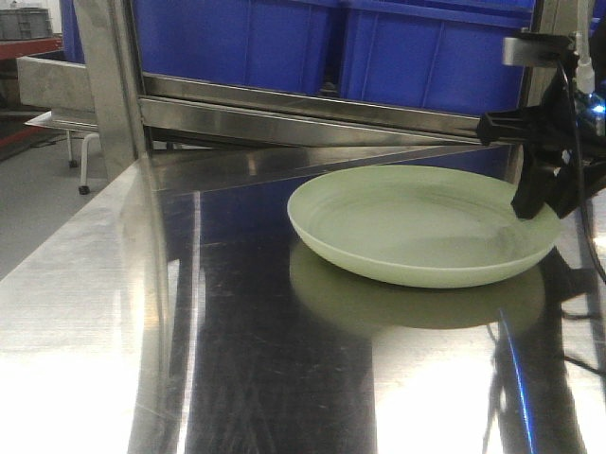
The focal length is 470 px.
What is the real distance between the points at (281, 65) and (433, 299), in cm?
60.3
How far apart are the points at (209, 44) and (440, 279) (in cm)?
65.8
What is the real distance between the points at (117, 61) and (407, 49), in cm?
43.4
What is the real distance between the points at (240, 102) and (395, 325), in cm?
49.9
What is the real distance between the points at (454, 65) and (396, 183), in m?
0.341
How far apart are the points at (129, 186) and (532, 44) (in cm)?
57.5
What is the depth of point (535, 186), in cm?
38.3
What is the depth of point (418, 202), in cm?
48.1
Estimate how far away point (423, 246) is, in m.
0.387
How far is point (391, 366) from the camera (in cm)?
26.8
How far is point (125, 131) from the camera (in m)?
0.693
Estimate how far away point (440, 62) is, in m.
0.736
